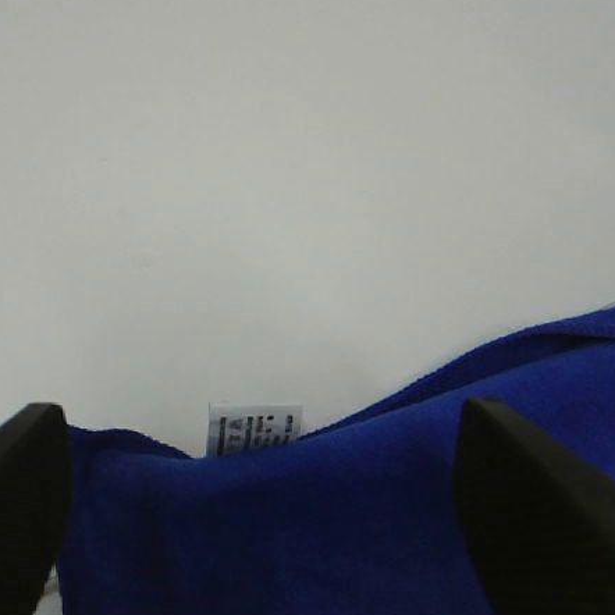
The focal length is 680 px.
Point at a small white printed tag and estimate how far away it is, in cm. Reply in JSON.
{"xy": [253, 429], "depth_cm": 21.5}
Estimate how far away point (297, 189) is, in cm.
29.2
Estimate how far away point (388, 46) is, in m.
0.36
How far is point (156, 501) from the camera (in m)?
0.20
